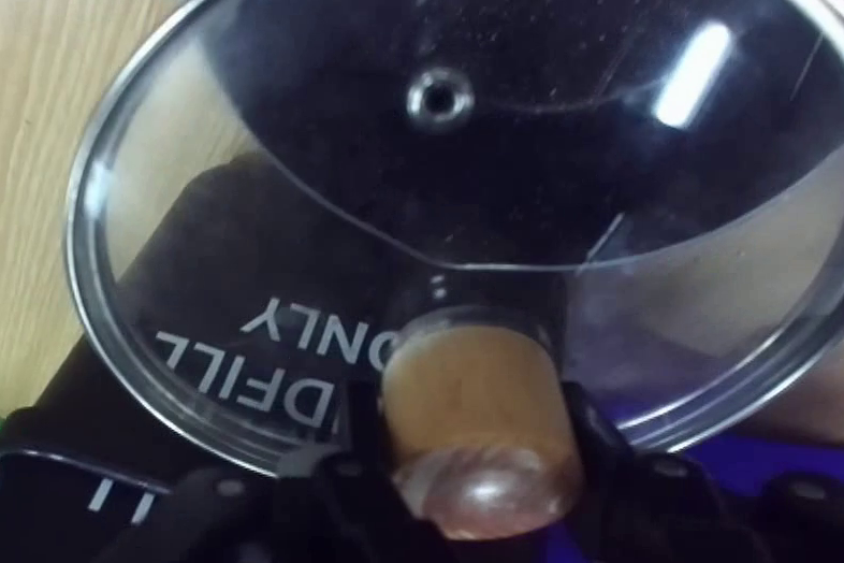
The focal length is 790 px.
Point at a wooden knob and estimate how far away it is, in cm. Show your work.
Position in the image: (489, 463)
Edges: (449, 323), (505, 536)
Size in pixels = √((505 - 449)² + (536 - 323)²) = 220 px
Actual size ≈ 4.2 cm
Depth = focal length × actual size / size in pixels = 790 × 4.2 / 220 = 15.1 cm
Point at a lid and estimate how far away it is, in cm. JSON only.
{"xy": [565, 135], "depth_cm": 14.3}
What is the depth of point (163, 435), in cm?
24.0
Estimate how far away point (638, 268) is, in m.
0.159
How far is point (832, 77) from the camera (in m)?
0.131
